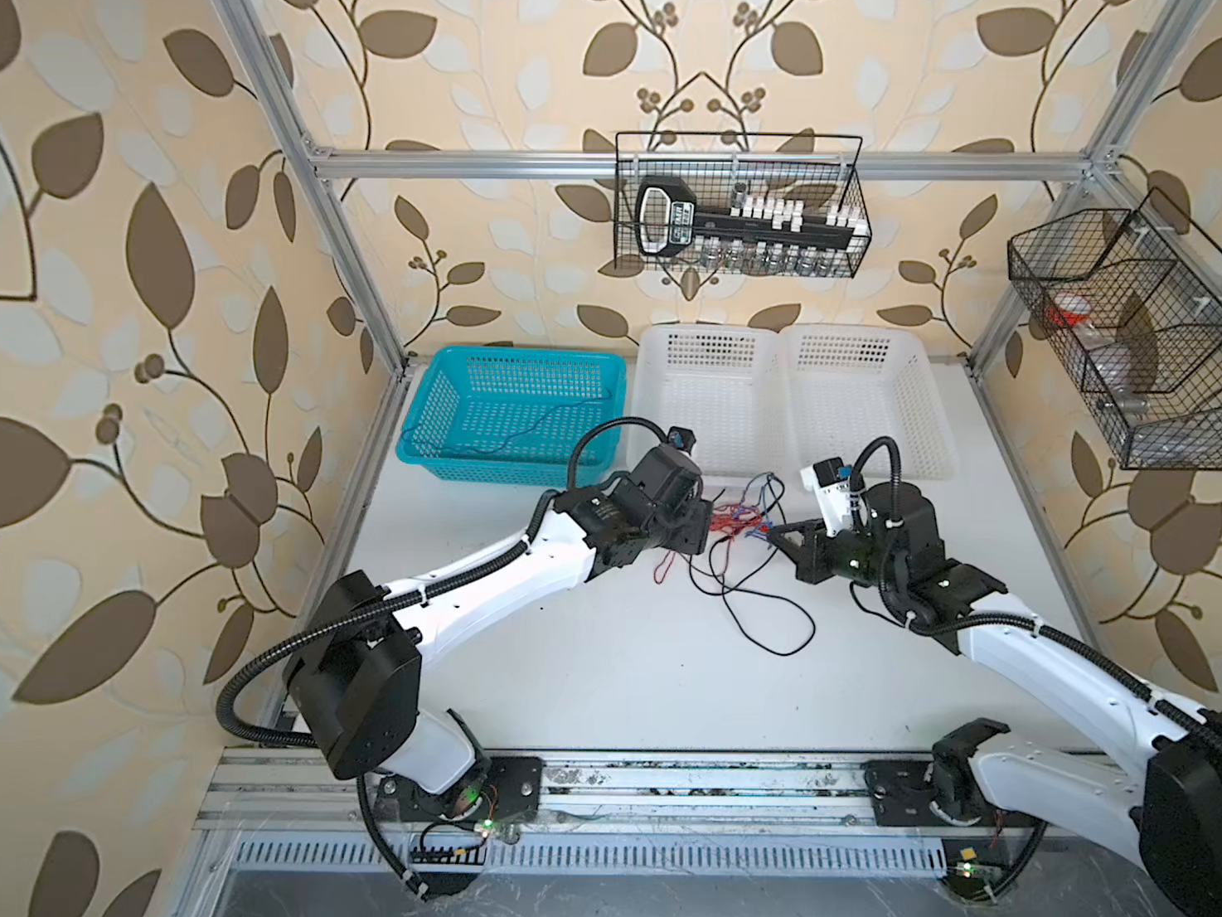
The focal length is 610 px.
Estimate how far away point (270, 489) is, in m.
0.887
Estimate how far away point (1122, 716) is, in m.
0.454
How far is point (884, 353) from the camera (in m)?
1.147
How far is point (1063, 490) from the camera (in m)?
1.018
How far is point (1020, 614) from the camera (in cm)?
54.9
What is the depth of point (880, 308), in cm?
116.3
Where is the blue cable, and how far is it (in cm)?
(553, 414), 114.3 cm
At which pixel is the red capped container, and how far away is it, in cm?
(1065, 310), 81.8 cm
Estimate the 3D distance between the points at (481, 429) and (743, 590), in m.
0.553
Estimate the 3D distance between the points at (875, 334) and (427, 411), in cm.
81.7
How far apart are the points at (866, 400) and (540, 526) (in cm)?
81.0
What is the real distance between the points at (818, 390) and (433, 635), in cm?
89.7
